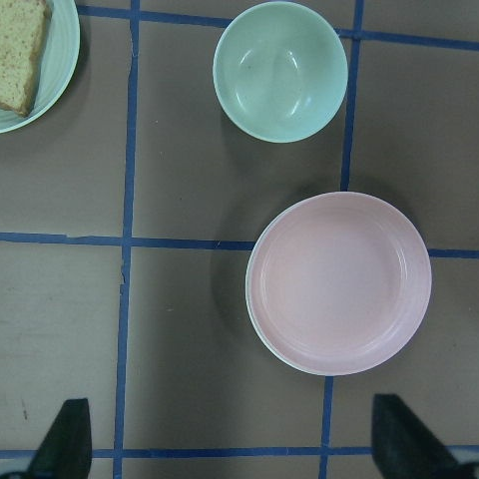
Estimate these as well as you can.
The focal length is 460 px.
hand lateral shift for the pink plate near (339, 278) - Right: 152 mm
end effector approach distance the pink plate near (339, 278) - 367 mm
